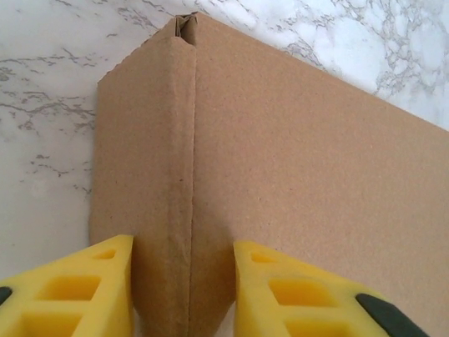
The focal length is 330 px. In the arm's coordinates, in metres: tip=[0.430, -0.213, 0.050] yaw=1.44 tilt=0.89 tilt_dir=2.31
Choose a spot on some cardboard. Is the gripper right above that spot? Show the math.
Cardboard: pixel (227, 140)
Going straight down, the gripper lands at: (184, 257)
Offset right in the picture ≈ 0.008 m
Offset up in the picture ≈ 0.034 m
Picture right, in the arm's axes = (cos(yaw), sin(yaw)) = (cos(1.44), sin(1.44)) = (0.130, 0.991)
Picture up, in the arm's axes = (-sin(yaw), cos(yaw)) = (-0.991, 0.130)
Move = offset right × picture right + offset up × picture up = 0.008 × (0.130, 0.991) + 0.034 × (-0.991, 0.130) = (-0.033, 0.012) m
New position = tip + move = (0.430, -0.213) + (-0.033, 0.012) = (0.397, -0.201) m
Distance to move = √((-0.033)² + 0.012²) = 0.035 m
Lined up (within 0.02 m)? 0.035 ≥ 0.02, so no
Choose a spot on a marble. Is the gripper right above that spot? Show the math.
Marble: pixel (19, 35)
Going straight down, the gripper lands at: (184, 257)
Offset right in the picture ≈ -0.041 m
Offset up in the picture ≈ 0.070 m
Picture right, in the arm's axes = (cos(yaw), sin(yaw)) = (cos(1.44), sin(1.44)) = (0.130, 0.991)
Picture up, in the arm's axes = (-sin(yaw), cos(yaw)) = (-0.991, 0.130)
Move = offset right × picture right + offset up × picture up = -0.041 × (0.130, 0.991) + 0.070 × (-0.991, 0.130) = (-0.075, -0.032) m
New position = tip + move = (0.430, -0.213) + (-0.075, -0.032) = (0.355, -0.245) m
Distance to move = √((-0.075)² + (-0.032)²) = 0.082 m
Lined up (within 0.02 m)? 0.082 ≥ 0.02, so no
